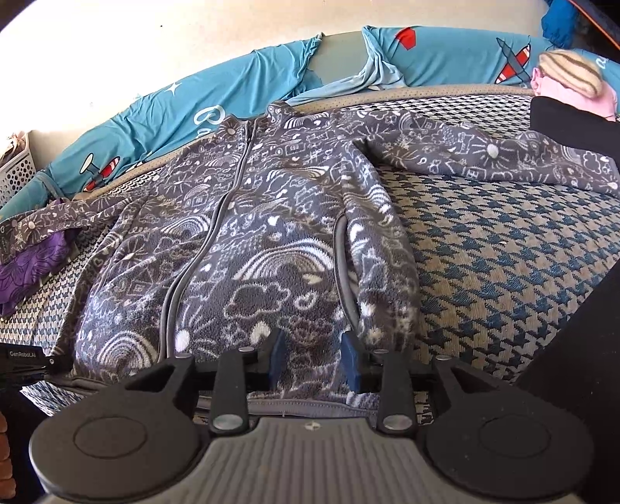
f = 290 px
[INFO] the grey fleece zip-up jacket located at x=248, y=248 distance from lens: 23.4 centimeters
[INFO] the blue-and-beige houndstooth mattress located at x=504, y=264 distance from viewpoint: 18.8 centimeters
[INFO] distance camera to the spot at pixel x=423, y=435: 5.2 centimeters
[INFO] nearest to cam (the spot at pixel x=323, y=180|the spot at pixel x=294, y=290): The spot at pixel x=294, y=290
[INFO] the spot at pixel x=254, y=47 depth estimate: 52.9 centimeters
